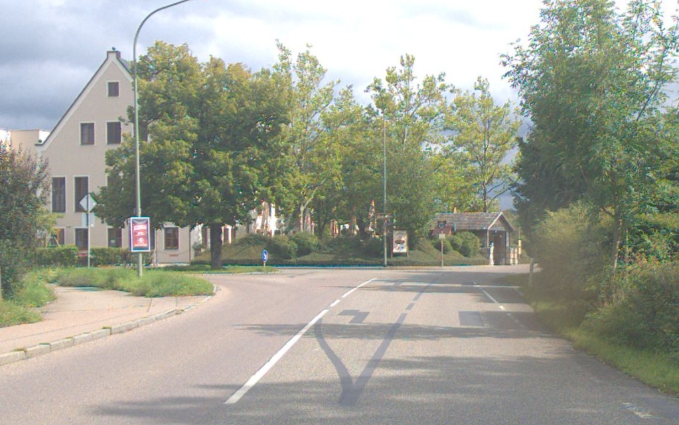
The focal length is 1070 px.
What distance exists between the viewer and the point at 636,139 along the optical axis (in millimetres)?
19791

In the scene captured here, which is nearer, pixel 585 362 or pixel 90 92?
pixel 585 362

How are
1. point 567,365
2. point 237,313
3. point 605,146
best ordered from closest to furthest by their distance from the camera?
point 567,365, point 605,146, point 237,313

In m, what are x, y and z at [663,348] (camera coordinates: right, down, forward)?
(4.55, 1.83, 14.73)

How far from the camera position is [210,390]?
466 inches

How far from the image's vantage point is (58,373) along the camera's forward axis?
13413 millimetres

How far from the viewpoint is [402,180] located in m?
70.5

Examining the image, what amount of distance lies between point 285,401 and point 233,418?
1179 millimetres

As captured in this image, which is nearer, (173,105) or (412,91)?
(173,105)

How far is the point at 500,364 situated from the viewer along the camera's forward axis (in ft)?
48.0

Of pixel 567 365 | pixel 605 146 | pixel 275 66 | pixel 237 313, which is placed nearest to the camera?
pixel 567 365

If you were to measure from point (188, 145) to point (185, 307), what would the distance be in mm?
26572

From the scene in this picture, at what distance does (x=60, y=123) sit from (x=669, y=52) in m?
63.5

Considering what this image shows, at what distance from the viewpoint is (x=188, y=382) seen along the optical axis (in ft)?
41.2

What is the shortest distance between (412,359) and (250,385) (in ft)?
11.5

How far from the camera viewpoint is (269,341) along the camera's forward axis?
18330 mm

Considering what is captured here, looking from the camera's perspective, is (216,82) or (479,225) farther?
(479,225)

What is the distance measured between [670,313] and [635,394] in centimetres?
389

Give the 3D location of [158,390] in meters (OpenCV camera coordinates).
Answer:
(-1.98, 1.87, 11.92)

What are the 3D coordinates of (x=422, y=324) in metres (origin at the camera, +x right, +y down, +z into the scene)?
(1.73, 2.22, 22.19)

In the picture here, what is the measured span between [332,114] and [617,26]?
56252 millimetres

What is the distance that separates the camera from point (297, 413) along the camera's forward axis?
407 inches

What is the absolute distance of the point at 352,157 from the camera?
254 feet
